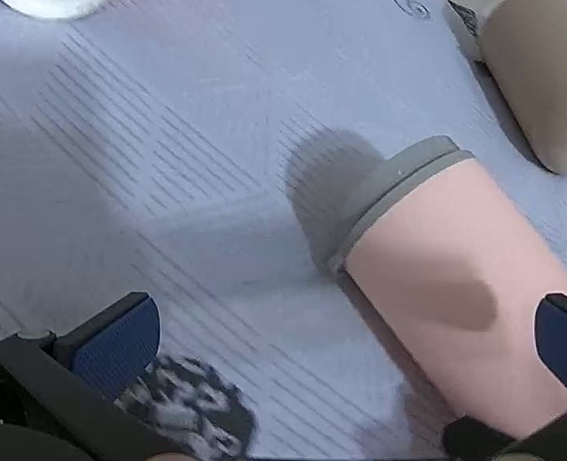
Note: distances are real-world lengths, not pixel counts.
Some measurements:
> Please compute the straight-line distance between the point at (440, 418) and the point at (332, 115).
15 cm.
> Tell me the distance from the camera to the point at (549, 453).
6 cm.
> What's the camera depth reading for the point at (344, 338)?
21 cm.
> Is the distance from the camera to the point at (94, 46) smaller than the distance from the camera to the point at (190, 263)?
No.
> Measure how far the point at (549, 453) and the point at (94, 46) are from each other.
23 cm.
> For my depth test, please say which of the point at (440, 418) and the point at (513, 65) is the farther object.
The point at (513, 65).
